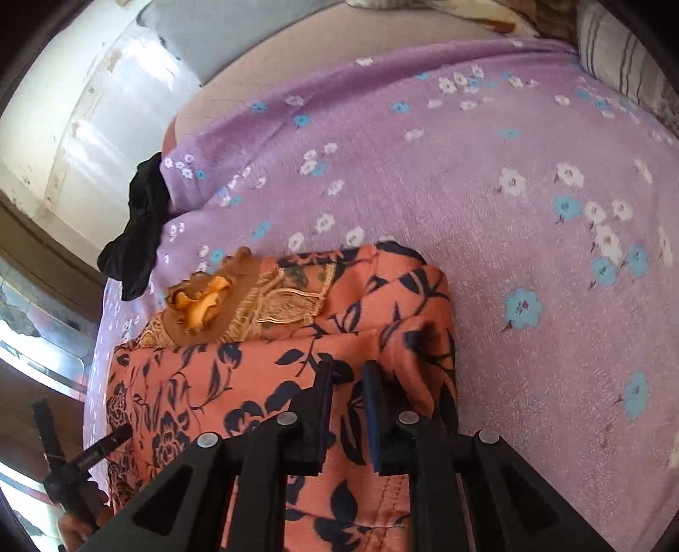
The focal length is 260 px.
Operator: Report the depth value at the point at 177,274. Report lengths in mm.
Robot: 335 mm
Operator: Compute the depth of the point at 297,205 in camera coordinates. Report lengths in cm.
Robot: 25.5 cm
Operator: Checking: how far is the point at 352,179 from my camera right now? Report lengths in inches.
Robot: 9.2 in
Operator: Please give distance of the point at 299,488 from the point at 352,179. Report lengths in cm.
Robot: 24.8 cm
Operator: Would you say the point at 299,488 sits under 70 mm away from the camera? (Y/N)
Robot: N
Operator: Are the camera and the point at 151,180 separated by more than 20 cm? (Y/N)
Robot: Y
